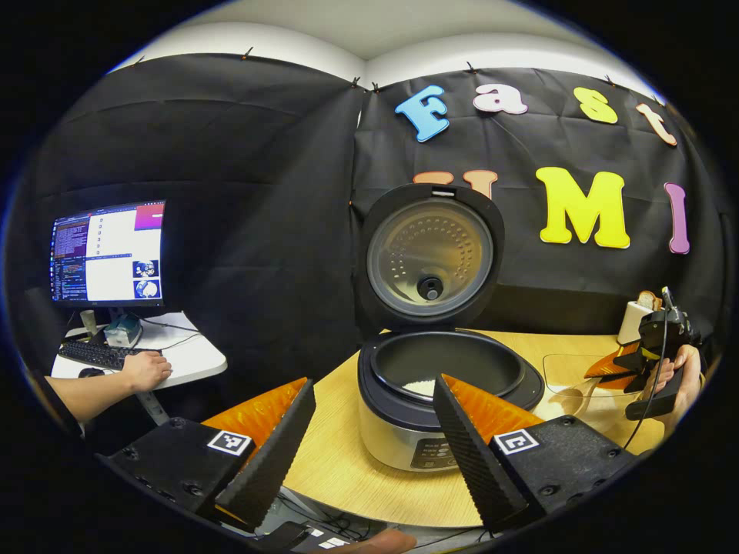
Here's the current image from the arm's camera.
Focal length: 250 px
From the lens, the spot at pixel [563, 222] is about 56.3 cm away.
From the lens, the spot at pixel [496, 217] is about 30.0 cm away.
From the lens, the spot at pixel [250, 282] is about 77.5 cm away.
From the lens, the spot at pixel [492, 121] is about 64.8 cm away.
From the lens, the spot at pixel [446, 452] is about 17.1 cm away.
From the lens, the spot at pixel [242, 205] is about 71.3 cm away.
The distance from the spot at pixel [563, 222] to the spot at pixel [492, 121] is 50.2 cm.
